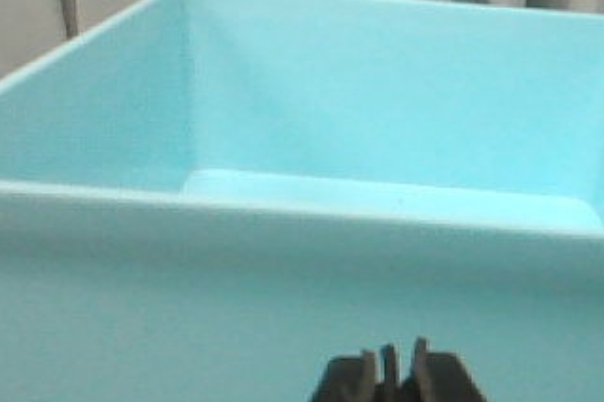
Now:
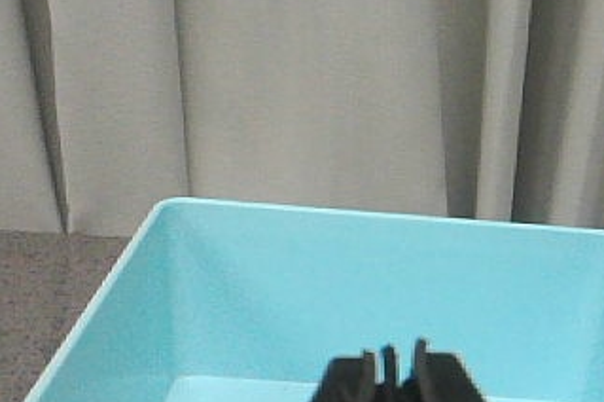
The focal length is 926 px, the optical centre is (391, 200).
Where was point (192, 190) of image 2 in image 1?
hidden
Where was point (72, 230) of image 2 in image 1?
hidden
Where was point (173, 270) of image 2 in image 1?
[192, 54]
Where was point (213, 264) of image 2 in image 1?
[231, 50]
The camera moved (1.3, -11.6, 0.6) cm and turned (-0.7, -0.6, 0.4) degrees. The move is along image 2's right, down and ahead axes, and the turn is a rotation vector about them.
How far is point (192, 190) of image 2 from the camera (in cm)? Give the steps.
Match in image 1: hidden, so can't triangulate
Estimated depth ≈ 66.6 cm
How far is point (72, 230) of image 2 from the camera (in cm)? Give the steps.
Match in image 1: hidden, so can't triangulate
Estimated depth ≈ 65.8 cm
